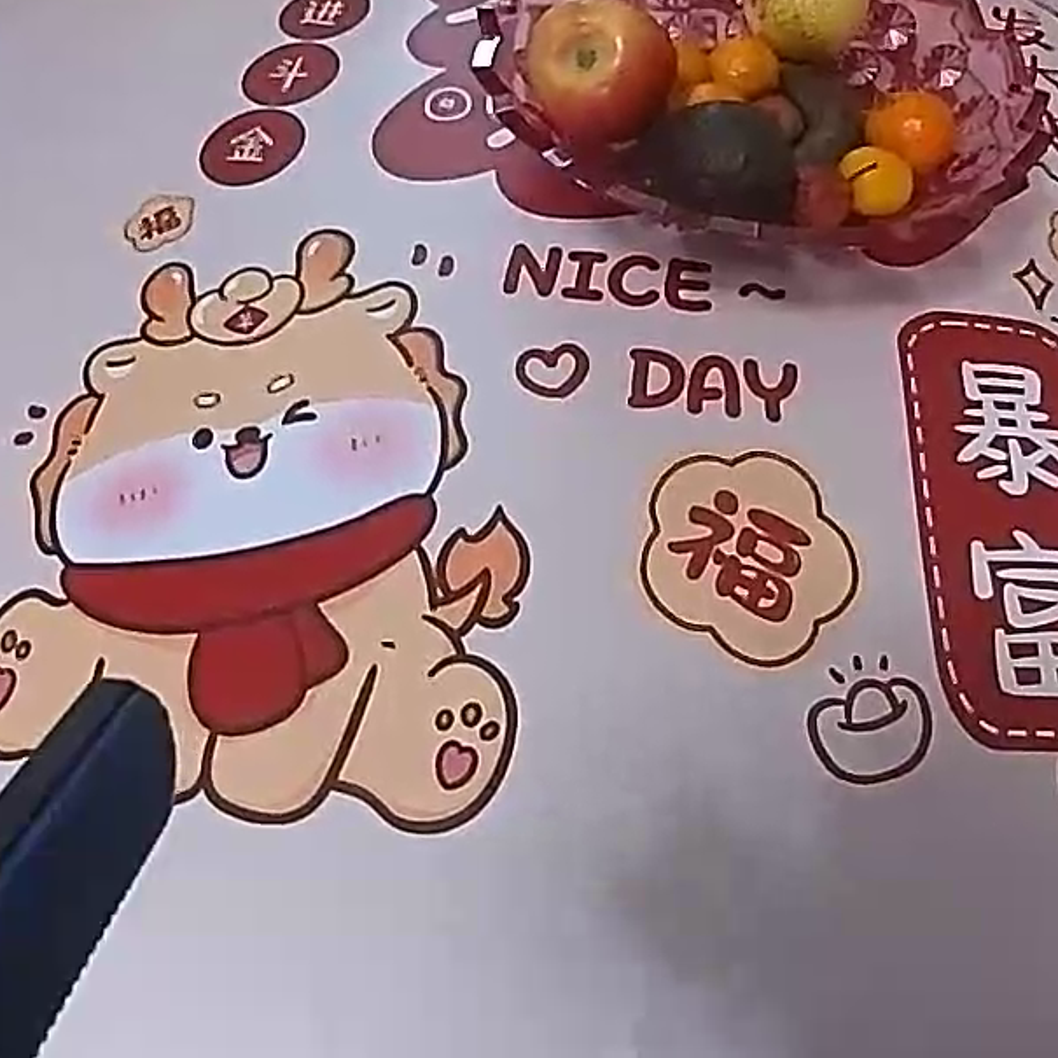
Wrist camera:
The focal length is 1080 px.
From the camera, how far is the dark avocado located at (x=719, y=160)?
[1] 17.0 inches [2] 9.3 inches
1
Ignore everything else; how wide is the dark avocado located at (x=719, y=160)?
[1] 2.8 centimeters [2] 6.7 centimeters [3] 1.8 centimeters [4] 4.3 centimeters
2
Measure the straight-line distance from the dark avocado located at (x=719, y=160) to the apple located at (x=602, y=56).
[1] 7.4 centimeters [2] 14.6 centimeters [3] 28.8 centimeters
1
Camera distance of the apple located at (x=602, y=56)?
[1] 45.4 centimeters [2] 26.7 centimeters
1
